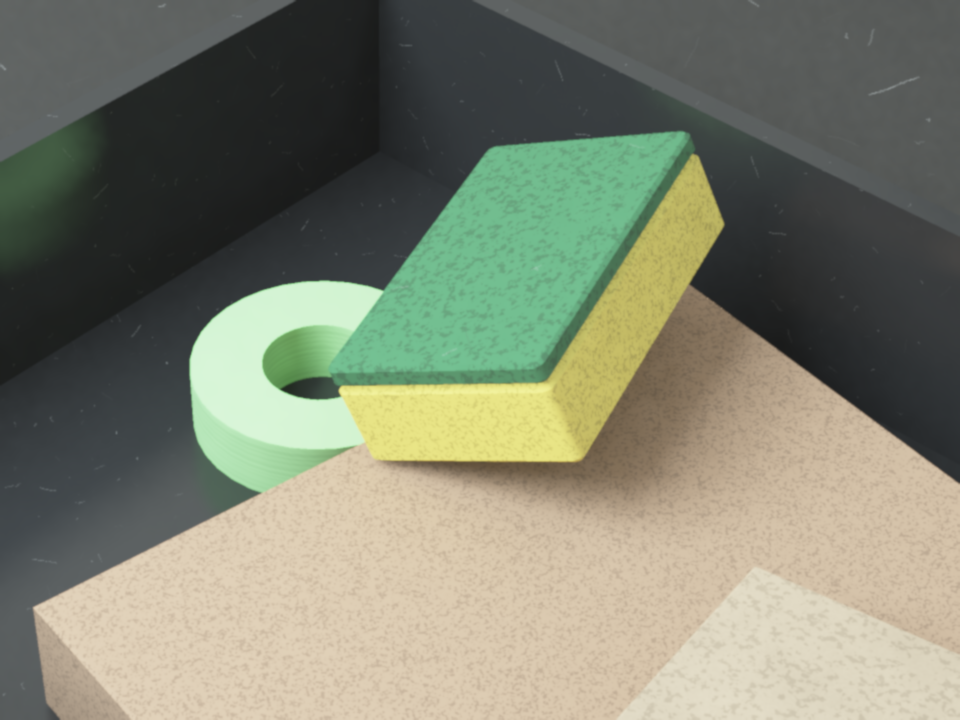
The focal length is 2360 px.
What depth would a depth sensor at the camera report for the sponge @ <530, 301>? 56.7cm.
Can you tell if the point at <431, 115> is more than 90cm away from the camera? Reply YES or NO. NO.
From this vantage point, how far off is the point at <857, 327>? 65.0cm.
how far away is the point at <378, 680> from the camera in this shot 53.8cm.
What's the distance to the point at <877, 41> from the camera position? 81.9cm.
